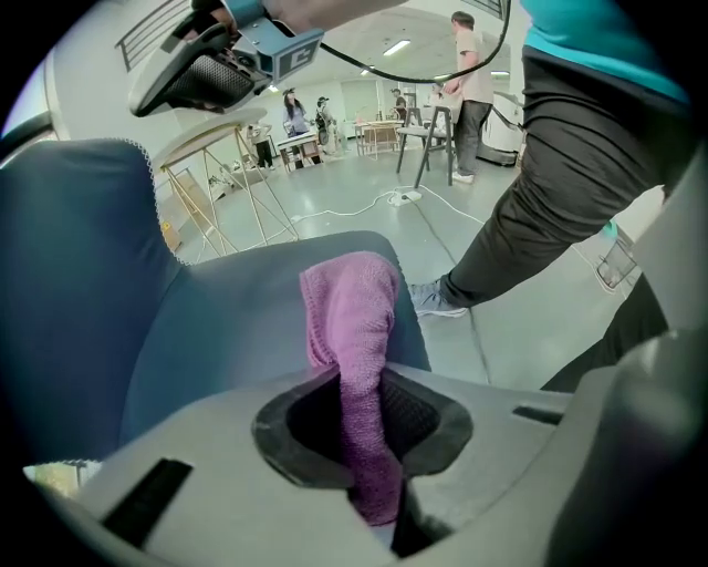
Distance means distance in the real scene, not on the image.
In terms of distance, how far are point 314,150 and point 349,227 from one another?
7.442 feet

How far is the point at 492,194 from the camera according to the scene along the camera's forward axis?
42.17 inches

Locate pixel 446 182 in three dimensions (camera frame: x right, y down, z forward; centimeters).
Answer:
(79.7, -86.9, 124.5)

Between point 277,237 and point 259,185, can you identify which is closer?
point 277,237

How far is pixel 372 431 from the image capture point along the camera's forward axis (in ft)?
0.26

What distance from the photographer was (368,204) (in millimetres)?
1116

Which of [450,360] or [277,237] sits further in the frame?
[277,237]

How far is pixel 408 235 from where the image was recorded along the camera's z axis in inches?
33.45

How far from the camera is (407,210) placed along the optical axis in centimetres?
99.9

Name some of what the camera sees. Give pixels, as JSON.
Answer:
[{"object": "seat", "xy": [210, 331]}, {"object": "cloth", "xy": [352, 315]}]

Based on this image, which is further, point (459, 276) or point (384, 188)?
point (384, 188)

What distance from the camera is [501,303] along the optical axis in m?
0.55

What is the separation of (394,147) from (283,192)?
206.7 cm

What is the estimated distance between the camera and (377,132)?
2.08m

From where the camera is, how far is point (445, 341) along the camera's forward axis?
1.668 ft

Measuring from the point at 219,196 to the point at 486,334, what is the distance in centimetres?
504.7

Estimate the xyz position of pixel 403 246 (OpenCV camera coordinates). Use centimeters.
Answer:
(23.4, -17.0, 80.3)

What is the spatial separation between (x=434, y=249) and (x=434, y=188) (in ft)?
2.49
